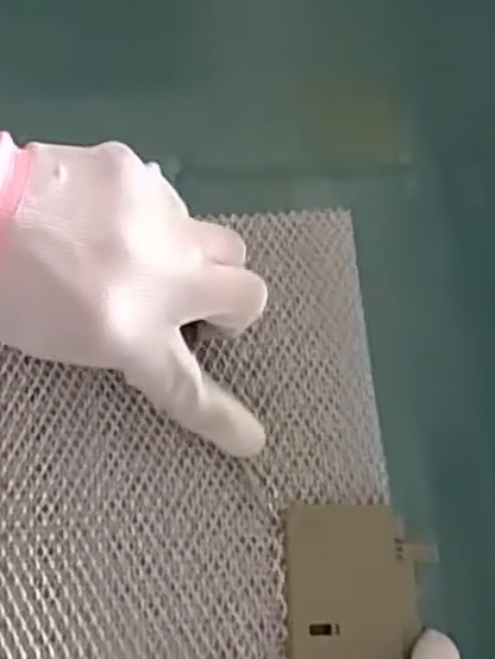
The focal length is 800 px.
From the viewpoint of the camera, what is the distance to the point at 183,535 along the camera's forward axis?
0.308m

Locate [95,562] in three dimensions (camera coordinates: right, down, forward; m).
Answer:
(-0.057, 0.086, 0.300)

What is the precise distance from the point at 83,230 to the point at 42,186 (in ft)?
0.076

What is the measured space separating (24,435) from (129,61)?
39.6 cm

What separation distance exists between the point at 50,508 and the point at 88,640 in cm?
4.8

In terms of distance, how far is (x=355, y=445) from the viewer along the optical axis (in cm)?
32.6

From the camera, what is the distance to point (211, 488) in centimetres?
31.3

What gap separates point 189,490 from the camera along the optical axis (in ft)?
1.024

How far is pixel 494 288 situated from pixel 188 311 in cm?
46.9

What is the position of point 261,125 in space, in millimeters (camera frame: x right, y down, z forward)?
(11, -172, 668)

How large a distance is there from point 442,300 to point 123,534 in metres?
0.473

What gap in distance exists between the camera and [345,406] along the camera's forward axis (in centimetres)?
33.1

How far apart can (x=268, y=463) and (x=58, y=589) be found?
0.091 m

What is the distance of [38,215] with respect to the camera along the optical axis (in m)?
0.266

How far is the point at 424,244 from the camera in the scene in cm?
70.1

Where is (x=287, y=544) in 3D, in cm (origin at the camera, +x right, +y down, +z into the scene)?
(1.4, 8.0, 31.2)

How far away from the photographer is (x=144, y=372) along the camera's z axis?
284 mm

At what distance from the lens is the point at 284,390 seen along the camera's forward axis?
0.328 meters
